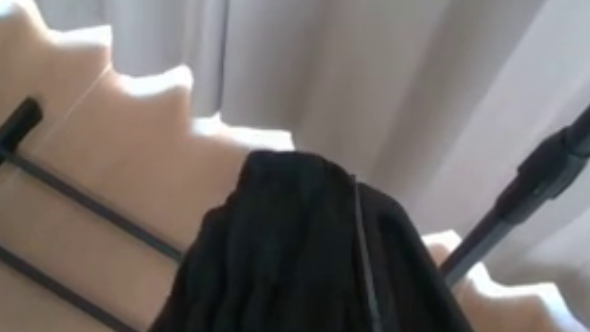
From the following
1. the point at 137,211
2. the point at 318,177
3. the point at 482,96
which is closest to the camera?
the point at 318,177

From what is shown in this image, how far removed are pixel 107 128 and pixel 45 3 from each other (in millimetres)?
266

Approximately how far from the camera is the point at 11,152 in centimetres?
129.7

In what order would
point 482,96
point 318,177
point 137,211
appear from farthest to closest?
point 137,211, point 482,96, point 318,177

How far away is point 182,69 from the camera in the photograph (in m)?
1.37

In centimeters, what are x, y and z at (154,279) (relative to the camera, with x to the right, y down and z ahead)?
(-25.2, 20.6, 123.1)

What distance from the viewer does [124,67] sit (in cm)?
136.6

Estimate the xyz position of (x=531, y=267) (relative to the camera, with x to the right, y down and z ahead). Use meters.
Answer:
(0.421, 0.181, 1.225)

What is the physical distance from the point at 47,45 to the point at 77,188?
34.0 cm

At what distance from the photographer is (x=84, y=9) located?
1.33 meters

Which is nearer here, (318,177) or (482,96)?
(318,177)

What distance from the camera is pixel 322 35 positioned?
1078 mm

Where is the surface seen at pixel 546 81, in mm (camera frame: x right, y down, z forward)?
(332, -109, 935)

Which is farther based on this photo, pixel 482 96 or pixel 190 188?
pixel 190 188

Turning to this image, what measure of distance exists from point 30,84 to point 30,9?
0.19 meters

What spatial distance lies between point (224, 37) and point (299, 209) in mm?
1054

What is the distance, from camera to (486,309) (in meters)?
1.30

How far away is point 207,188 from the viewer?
52.70 inches

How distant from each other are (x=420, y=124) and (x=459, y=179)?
11.7 centimetres

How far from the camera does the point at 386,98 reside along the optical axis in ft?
3.74

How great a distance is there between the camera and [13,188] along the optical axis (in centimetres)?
128.0

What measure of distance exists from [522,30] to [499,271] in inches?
22.15
